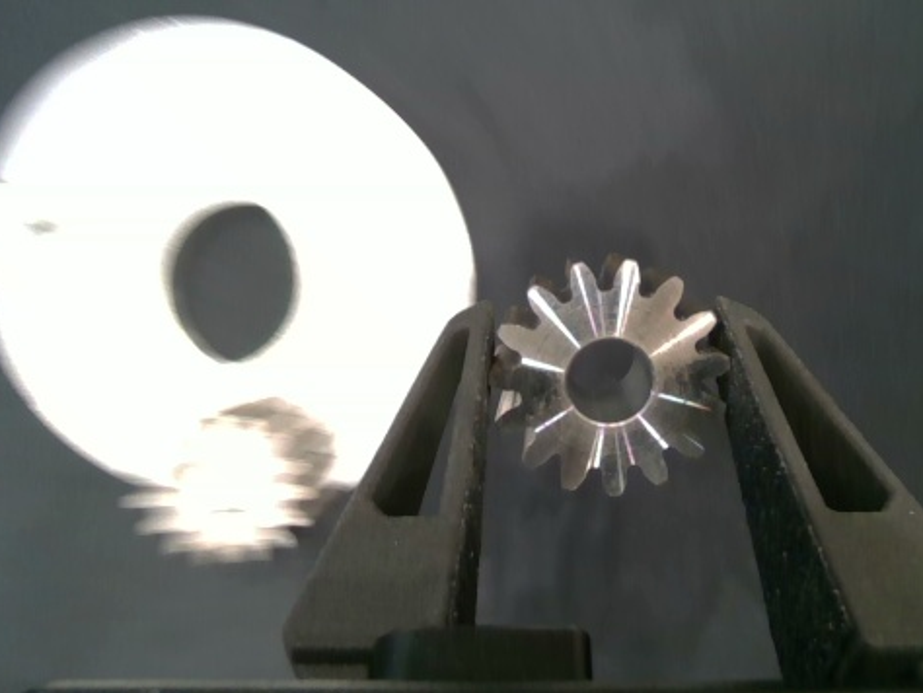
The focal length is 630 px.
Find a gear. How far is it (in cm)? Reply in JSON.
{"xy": [569, 382], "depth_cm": 11.1}
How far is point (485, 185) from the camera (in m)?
0.184
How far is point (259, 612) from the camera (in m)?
0.205
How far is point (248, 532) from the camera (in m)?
0.167
